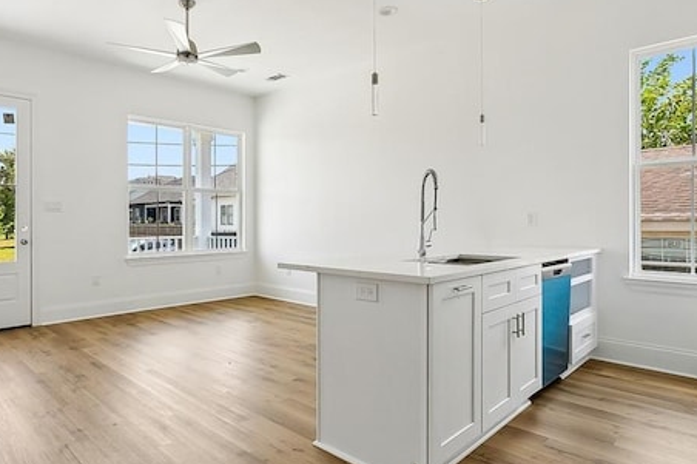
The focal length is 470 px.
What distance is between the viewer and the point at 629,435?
2.77 m

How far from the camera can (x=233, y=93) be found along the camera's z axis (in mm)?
6740

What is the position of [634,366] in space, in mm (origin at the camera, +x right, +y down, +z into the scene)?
(2221, 1045, 4006)

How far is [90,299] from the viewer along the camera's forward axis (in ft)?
17.3

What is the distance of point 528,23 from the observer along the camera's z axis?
14.7 ft

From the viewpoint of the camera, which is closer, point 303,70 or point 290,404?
point 290,404

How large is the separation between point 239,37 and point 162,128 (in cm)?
202

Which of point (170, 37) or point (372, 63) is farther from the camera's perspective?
point (372, 63)

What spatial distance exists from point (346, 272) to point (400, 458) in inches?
33.7

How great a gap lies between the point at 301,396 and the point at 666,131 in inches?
138

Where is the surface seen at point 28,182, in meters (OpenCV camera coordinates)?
(-3.48, -0.53, 4.72)

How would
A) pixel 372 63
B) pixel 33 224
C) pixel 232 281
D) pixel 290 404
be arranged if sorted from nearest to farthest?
pixel 290 404
pixel 33 224
pixel 372 63
pixel 232 281

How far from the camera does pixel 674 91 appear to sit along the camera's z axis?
13.0 feet

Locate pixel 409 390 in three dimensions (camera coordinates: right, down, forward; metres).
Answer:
(0.25, 0.69, 2.13)

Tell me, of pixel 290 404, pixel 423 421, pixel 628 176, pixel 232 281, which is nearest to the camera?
pixel 423 421

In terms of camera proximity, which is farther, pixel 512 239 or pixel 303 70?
pixel 303 70

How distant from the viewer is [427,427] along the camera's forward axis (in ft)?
6.92

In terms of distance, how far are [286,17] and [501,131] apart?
7.69 feet

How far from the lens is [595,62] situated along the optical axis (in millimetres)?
4147

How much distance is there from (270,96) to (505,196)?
3.81m

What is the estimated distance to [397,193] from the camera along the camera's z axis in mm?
5533

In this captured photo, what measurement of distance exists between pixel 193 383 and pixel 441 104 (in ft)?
12.1

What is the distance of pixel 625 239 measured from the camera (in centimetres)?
405
